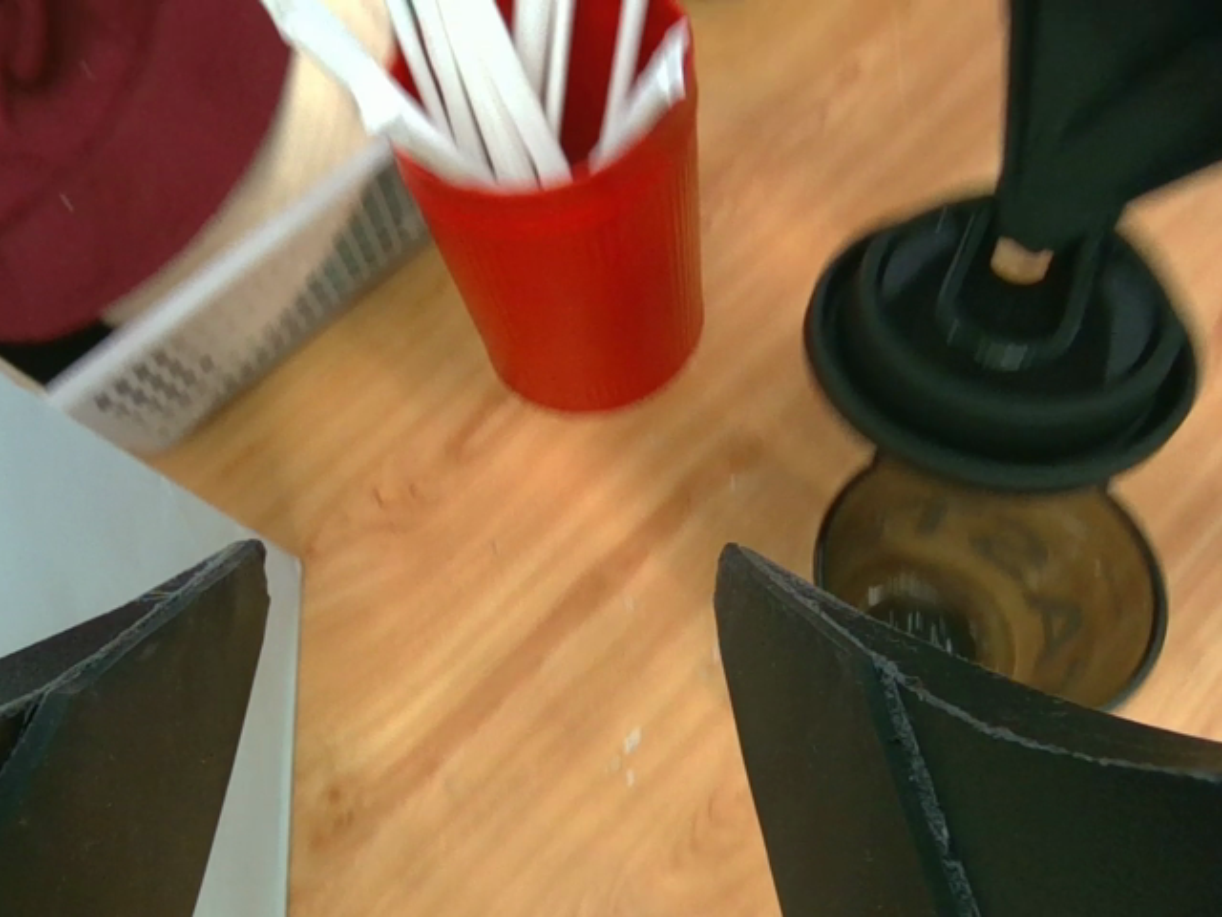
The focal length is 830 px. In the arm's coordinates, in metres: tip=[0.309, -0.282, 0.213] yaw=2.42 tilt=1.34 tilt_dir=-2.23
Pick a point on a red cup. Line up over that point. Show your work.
Red cup: at (573, 256)
Spot straight below the gripper: (620, 733)
Error right in the image ≈ 0.006 m (measured in the arm's xy plane; from this camera angle, the point appears left of the landing spot)
Error up in the image ≈ 0.136 m
Image right, in the arm's axes = (cos(yaw), sin(yaw)) = (cos(2.42), sin(2.42)) = (-0.751, 0.661)
Image up, in the arm's axes = (-sin(yaw), cos(yaw)) = (-0.661, -0.751)
Move = error right · image right + error up · image up = 0.006 · (-0.751, 0.661) + 0.136 · (-0.661, -0.751) = (-0.094, -0.098) m
New position = tip + move = (0.309, -0.282) + (-0.094, -0.098) = (0.215, -0.380) m
Distance to move = √((-0.094)² + (-0.098)²) = 0.136 m
Lined up before moving (within 0.02 m)? 0.136 ≥ 0.02, so no
